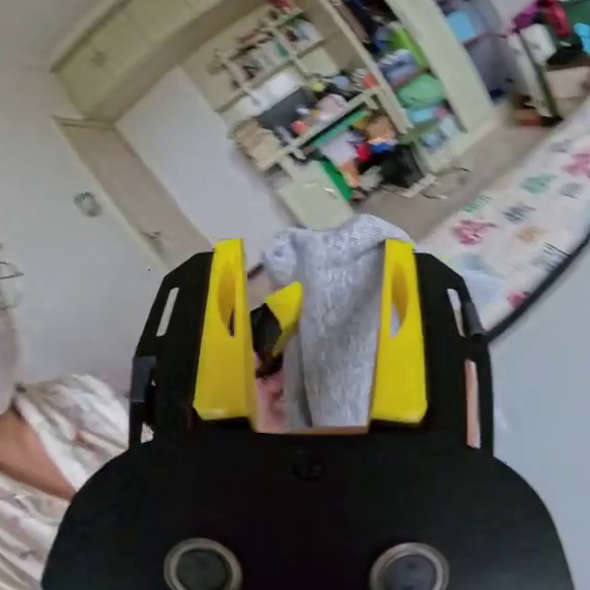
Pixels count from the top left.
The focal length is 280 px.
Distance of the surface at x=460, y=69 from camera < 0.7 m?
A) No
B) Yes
A) No

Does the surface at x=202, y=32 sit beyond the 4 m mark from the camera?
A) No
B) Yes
A) No

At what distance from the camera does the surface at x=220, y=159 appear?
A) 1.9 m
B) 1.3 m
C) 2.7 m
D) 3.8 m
C) 2.7 m

